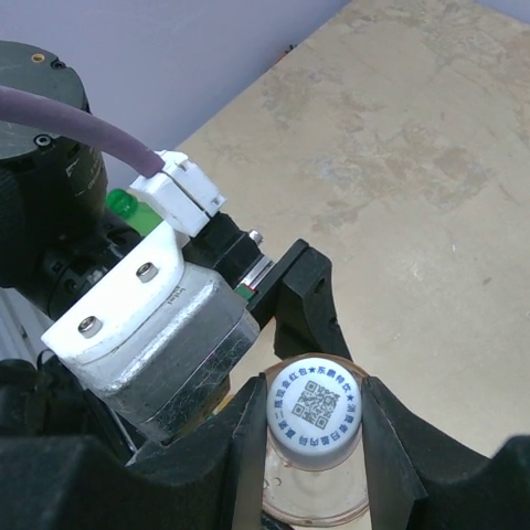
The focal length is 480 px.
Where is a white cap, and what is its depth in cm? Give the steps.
Position in the image: (313, 402)
Opposite edges: (314, 358), (314, 469)
Apparent size = 469 - 358 = 111 px
True size ≈ 3.1 cm
Depth = focal length × true size / apparent size = 480 × 3.1 / 111 = 13.4 cm
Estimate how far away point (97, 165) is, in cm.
18.1
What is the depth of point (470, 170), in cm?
57.3
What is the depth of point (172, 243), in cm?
13.7
